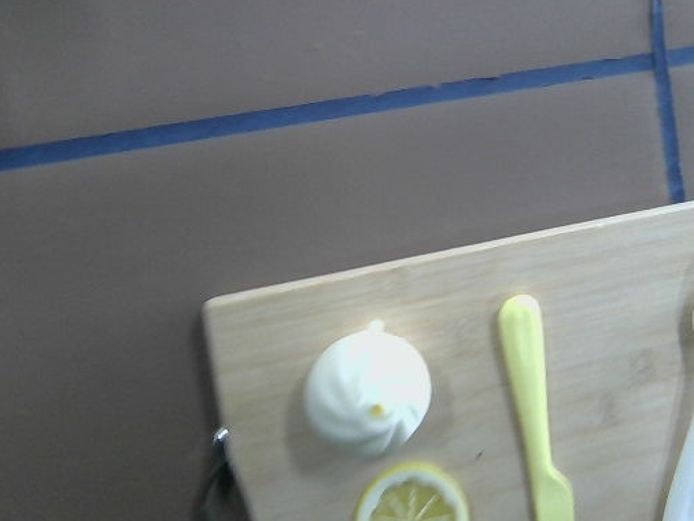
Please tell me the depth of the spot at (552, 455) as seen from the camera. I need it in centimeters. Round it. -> 34 cm
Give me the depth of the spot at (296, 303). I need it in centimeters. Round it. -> 32 cm
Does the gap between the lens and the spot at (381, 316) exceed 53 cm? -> no
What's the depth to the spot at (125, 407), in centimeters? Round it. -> 32 cm
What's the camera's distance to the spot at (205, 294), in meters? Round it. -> 0.33 m
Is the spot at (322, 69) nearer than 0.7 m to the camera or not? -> yes
